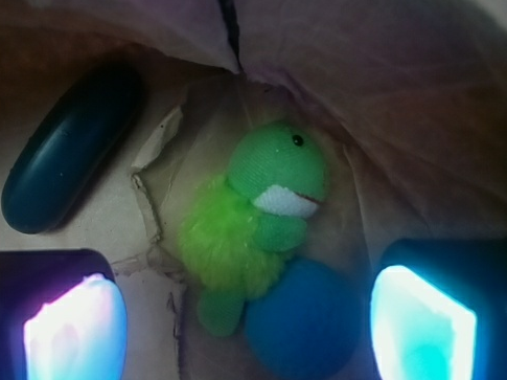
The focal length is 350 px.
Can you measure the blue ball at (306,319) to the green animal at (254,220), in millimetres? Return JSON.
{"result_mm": 37}

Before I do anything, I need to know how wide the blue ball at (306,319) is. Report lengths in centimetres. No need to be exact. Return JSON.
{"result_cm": 4}

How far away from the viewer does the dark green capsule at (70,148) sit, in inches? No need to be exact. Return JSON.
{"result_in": 5}

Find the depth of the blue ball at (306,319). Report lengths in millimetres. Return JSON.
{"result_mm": 109}

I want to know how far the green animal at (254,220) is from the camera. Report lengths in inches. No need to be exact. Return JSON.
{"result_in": 4}

